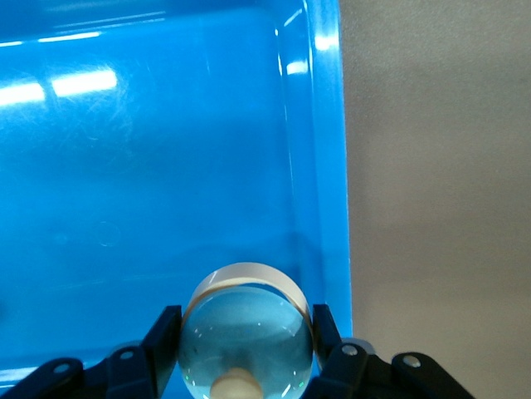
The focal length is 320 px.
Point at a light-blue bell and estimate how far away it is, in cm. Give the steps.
Location: (246, 333)
Edges: (182, 330), (312, 330)
Size in the image = 312 - 182 = 130 px
True size ≈ 5.4 cm
Depth = focal length × true size / size in the image = 320 × 5.4 / 130 = 13.3 cm
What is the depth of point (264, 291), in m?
0.133
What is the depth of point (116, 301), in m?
0.207
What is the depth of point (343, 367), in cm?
10.1
